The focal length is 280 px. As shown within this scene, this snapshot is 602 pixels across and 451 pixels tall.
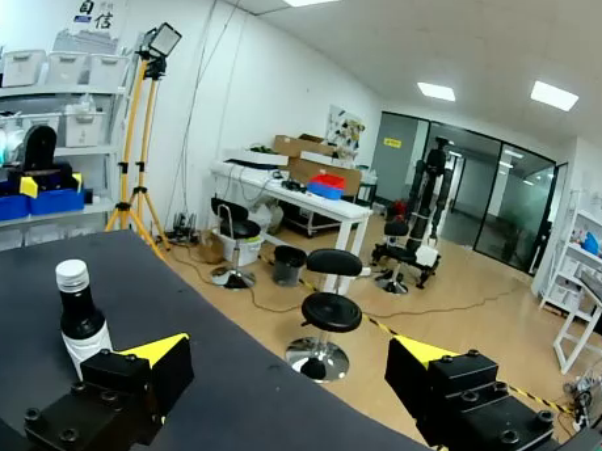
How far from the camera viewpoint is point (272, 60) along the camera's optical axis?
2886 millimetres

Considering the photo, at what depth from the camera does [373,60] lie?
3335 millimetres

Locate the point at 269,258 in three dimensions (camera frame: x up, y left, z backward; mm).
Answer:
(-316, 299, -2606)

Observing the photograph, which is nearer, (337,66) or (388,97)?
(337,66)

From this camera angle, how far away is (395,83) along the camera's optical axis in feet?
13.147

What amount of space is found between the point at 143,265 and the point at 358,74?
14.867 feet

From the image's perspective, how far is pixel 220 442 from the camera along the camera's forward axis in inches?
9.93

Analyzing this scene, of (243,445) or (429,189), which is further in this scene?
(429,189)

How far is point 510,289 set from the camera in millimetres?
3003

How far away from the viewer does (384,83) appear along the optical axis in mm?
4164

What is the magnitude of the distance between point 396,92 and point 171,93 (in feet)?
12.955

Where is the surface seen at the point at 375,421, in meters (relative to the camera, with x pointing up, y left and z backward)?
(-0.281, -0.112, -0.317)

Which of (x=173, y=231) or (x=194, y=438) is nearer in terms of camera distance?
(x=194, y=438)

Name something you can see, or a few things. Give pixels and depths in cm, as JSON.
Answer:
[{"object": "cap", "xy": [72, 277], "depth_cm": 22.6}, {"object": "bottle", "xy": [80, 324], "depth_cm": 23.3}]

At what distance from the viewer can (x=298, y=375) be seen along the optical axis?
1.304 feet

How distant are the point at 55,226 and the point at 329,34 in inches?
135.19

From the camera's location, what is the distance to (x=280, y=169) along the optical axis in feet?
8.477

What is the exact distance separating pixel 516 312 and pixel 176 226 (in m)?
3.898
